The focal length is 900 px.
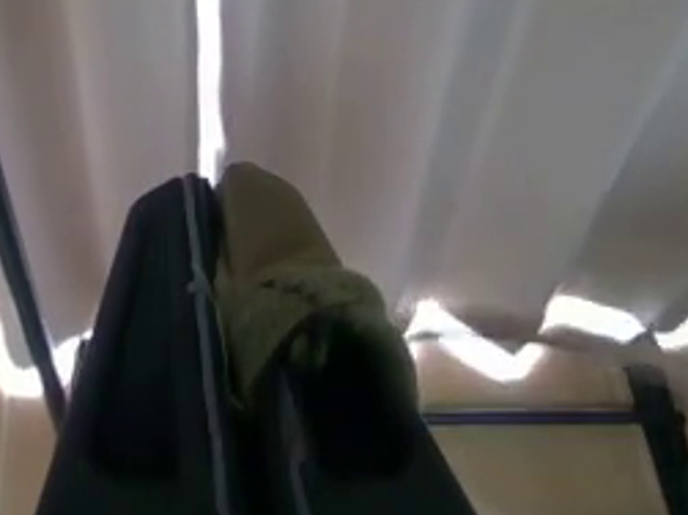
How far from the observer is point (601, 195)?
3.304 ft

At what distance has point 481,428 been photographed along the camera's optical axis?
1.255m

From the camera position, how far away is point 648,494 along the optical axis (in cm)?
123.6

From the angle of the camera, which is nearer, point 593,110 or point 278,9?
point 278,9

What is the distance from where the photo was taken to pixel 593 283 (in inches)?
48.85

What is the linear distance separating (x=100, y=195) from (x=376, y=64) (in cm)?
35.5

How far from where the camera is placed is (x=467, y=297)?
122.5 centimetres

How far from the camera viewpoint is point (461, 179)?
1.027 m

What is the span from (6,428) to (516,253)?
0.694 meters

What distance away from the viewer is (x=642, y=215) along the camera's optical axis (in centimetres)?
111.2

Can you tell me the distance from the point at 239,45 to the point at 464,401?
670 mm

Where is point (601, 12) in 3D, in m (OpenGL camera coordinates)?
(0.212, 0.210, -0.829)

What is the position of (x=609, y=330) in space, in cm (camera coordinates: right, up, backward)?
(34.8, -9.8, -133.4)

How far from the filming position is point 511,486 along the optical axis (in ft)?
3.987

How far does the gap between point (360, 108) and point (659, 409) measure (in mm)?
648

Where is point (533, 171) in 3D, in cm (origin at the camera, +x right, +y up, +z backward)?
(18.9, 9.2, -100.8)

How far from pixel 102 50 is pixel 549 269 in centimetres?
59.7

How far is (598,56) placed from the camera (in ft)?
2.847
